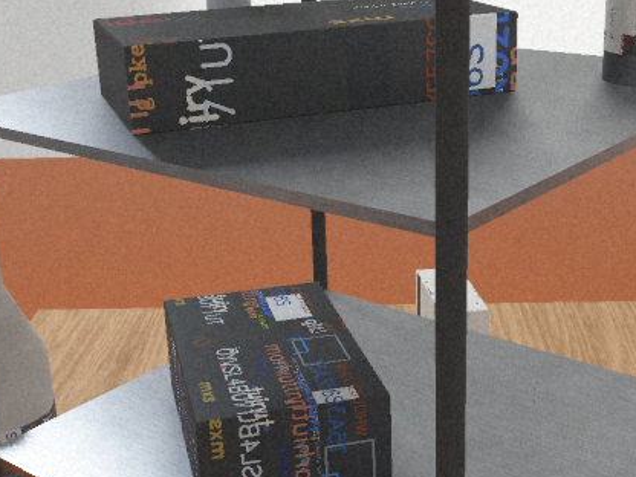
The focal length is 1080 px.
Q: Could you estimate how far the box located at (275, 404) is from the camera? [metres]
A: The range from the camera to the box located at (275, 404) is 0.509 m.
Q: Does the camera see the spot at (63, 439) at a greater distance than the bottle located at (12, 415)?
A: nope
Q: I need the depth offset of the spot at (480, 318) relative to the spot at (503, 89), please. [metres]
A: In this image, the spot at (480, 318) is behind the spot at (503, 89) by roughly 0.296 m.
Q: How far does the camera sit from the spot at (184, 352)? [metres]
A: The depth at the spot at (184, 352) is 0.567 m.
